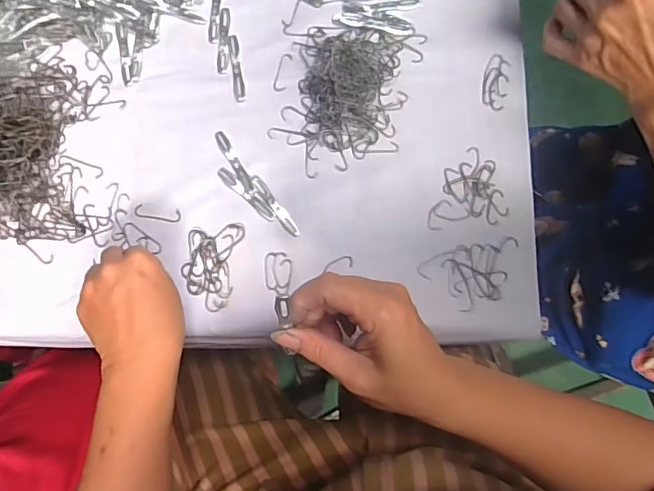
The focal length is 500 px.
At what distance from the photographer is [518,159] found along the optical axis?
1.610ft

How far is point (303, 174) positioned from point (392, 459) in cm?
26.7

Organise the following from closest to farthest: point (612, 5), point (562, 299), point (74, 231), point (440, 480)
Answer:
1. point (612, 5)
2. point (440, 480)
3. point (74, 231)
4. point (562, 299)

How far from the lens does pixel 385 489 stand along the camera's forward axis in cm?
40.3

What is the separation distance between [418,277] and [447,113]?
0.544 ft

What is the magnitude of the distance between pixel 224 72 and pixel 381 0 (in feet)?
0.576

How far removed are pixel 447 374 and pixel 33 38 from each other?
485 millimetres

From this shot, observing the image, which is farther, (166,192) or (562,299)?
(562,299)

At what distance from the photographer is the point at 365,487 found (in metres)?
0.411

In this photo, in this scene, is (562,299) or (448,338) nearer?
(448,338)

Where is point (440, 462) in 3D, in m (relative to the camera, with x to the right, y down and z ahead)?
(0.096, 0.184, 0.430)

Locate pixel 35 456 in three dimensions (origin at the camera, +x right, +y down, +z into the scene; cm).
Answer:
(-31.9, 23.1, 53.8)

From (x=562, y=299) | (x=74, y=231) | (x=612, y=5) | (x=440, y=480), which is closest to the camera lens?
(x=612, y=5)

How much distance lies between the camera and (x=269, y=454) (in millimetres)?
513

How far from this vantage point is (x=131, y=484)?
33.5 cm

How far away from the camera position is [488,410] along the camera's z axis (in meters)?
0.329

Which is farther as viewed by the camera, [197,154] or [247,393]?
[247,393]

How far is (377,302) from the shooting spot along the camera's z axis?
0.937 feet

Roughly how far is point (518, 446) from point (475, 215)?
0.711 feet

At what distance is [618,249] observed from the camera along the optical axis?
21.50 inches

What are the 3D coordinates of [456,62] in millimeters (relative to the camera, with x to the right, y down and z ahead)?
(129, -183, 509)

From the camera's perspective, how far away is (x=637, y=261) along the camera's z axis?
52.1 cm

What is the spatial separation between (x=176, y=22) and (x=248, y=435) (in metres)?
0.430
